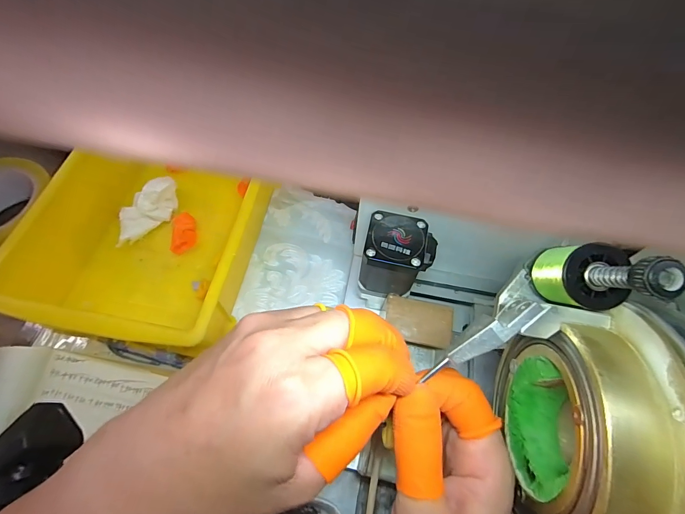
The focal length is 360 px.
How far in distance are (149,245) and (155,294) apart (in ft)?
0.171

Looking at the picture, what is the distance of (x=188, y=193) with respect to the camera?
386 millimetres

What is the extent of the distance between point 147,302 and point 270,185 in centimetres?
17.5

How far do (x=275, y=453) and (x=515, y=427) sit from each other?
0.132 meters

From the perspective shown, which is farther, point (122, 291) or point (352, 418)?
point (122, 291)

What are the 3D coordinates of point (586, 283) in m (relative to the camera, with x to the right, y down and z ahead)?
(0.100, 0.011, 0.146)

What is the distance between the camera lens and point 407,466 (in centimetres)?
15.1

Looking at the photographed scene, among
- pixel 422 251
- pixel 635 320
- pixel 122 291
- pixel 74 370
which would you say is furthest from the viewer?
pixel 122 291

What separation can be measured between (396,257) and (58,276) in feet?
0.919

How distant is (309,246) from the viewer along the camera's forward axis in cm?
36.9

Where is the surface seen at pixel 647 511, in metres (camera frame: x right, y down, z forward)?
(0.096, 0.080, 0.112)

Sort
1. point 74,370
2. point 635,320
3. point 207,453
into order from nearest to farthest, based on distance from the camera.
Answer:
1. point 207,453
2. point 635,320
3. point 74,370

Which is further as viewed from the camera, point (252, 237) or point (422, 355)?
point (252, 237)

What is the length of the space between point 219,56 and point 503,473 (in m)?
0.849

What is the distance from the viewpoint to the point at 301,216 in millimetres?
387

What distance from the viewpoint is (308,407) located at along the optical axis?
11.3 cm

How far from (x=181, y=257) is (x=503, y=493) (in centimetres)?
31.9

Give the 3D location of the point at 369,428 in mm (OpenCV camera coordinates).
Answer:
(11, 70, 145)

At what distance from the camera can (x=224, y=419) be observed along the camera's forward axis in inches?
4.60

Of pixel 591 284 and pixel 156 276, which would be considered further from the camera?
pixel 156 276

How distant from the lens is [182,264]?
1.151 feet

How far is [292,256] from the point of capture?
1.193 feet

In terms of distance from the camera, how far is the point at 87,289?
312 mm
